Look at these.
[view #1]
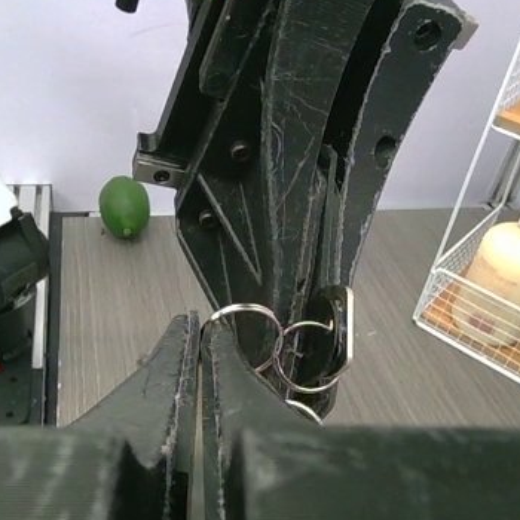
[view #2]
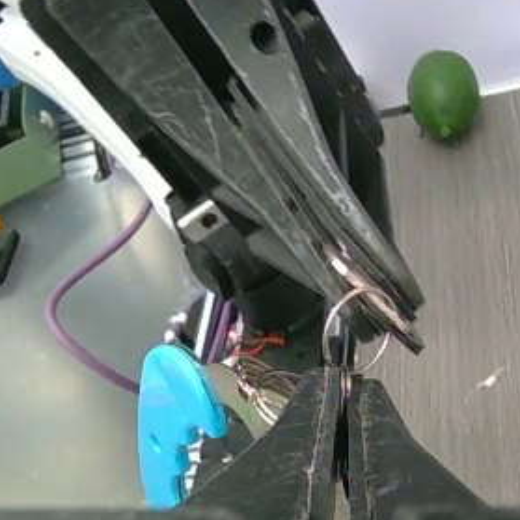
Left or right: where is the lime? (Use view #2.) Right
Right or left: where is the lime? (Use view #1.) Left
